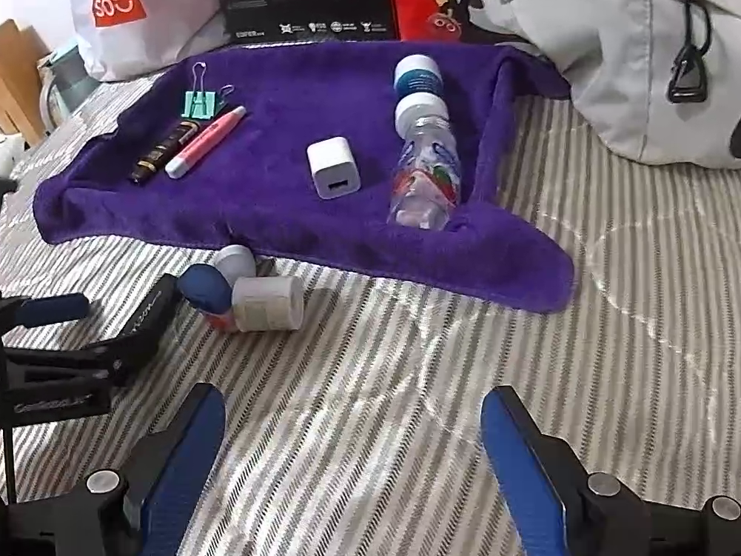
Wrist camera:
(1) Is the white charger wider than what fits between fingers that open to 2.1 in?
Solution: no
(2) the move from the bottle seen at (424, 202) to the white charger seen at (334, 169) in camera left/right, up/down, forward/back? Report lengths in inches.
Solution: left: 1.9 in, up: 1.1 in and forward: 1.6 in
